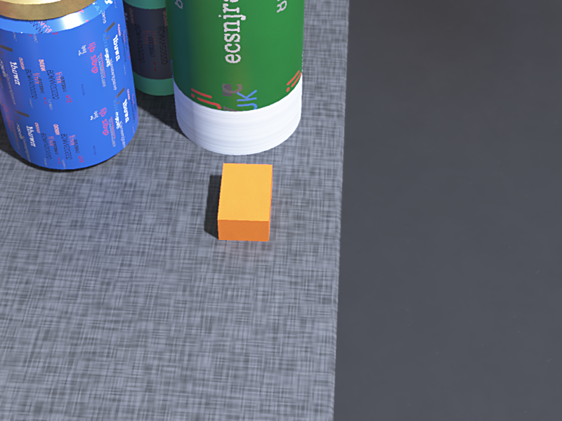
**Question:** does the block located at (245, 202) exceed 800 mm in distance from the camera
(yes/no)
**Answer:** no

**Question:** How far back from the lens is pixel (464, 118)?
**Answer:** about 1673 mm

**Question:** How far does the block located at (245, 202) sit from pixel (97, 15)?
**Answer:** about 143 mm

**Question:** Estimate the distance from the camera to pixel (376, 295).
**Answer:** about 1427 mm

**Question:** How far from the camera would you say pixel (72, 75) is?
**Answer:** about 598 mm

**Question:** Compute the depth difference, pixel (419, 230) minus pixel (226, 29).
**Answer:** about 916 mm

**Question:** Identify the one closer to the camera: pixel (168, 71) or pixel (97, 15).
**Answer:** pixel (97, 15)

